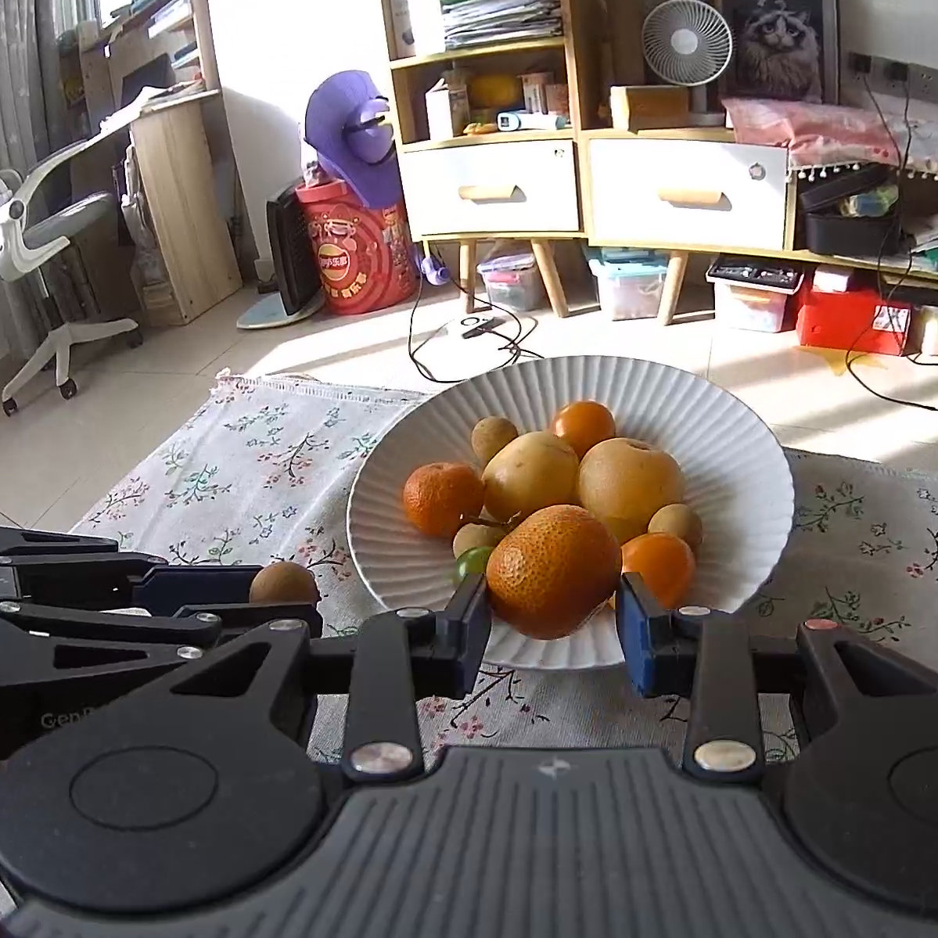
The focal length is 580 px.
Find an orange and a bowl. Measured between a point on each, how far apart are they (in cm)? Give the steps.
Orange: at (555, 571), depth ≈ 13.0 cm
Bowl: at (730, 422), depth ≈ 29.4 cm
Gap in the image plane ≈ 10.1 cm
Depth gap = 29.4 - 13.0 = 16.4 cm
Total distance = sqrt(gap in the image plane^2 + depth gap^2) = sqrt(10.1^2 + 16.4^2) = 19.3 cm
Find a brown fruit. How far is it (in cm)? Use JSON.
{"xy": [284, 584], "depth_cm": 18.1}
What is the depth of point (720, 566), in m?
0.23
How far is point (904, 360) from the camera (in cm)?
100.3
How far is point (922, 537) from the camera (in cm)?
26.4
